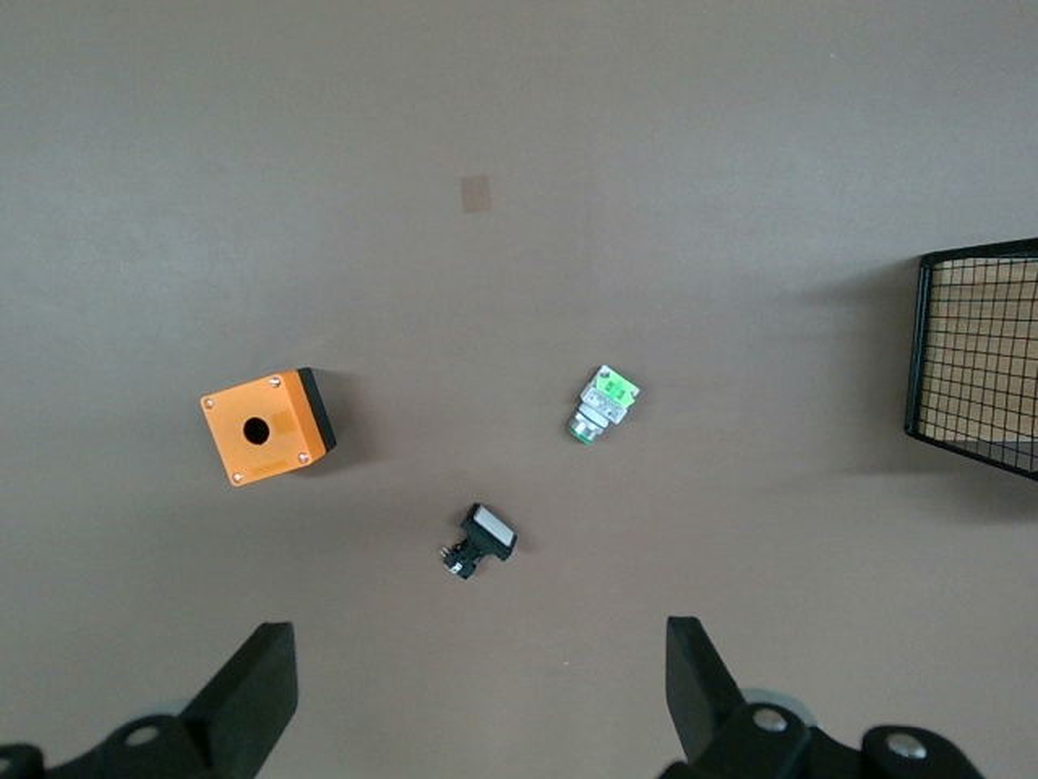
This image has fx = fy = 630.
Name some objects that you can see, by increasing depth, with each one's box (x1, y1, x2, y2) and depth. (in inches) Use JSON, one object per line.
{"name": "orange box", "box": [199, 368, 336, 487], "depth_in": 19.5}
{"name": "black wire basket", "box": [905, 239, 1038, 480], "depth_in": 19.7}
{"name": "green and white connector", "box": [569, 365, 639, 445], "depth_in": 20.6}
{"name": "black electrical connector", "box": [441, 503, 517, 579], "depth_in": 21.1}

